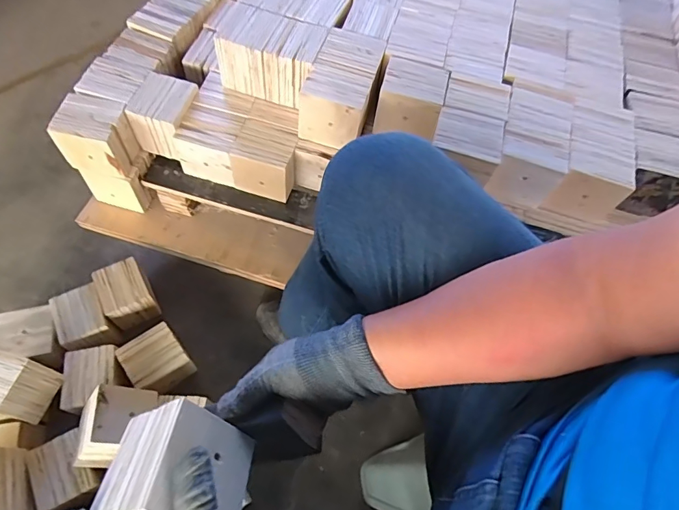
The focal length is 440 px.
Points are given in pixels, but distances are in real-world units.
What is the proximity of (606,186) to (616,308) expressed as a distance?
0.36 metres

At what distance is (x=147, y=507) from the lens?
31.6cm

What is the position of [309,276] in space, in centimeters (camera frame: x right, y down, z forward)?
(-4.4, 3.2, 65.5)

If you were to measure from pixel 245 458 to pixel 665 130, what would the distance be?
71.9 centimetres

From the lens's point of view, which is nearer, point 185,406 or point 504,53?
point 185,406

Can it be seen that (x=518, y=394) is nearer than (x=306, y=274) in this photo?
Yes

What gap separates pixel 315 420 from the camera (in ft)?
1.46

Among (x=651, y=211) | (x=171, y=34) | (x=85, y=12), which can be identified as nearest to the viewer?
(x=651, y=211)

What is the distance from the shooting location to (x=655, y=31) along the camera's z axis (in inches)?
29.64

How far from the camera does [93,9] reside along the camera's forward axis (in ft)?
4.47

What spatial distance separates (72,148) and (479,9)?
0.69 m

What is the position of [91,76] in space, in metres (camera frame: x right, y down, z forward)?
(-0.389, -0.281, 0.693)

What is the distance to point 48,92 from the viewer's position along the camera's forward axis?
43.43 inches

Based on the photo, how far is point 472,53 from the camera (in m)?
0.69

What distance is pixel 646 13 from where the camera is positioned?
774 mm

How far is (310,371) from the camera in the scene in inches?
16.04

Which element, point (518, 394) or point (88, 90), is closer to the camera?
point (518, 394)

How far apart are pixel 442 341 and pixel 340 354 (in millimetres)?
93

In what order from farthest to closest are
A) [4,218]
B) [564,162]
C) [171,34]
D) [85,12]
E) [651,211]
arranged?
[85,12] → [4,218] → [171,34] → [651,211] → [564,162]

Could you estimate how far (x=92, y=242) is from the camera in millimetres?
929

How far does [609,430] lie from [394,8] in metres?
0.69

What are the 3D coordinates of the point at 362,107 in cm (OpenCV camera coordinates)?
(3.2, -20.5, 61.3)

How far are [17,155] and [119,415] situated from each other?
2.379ft
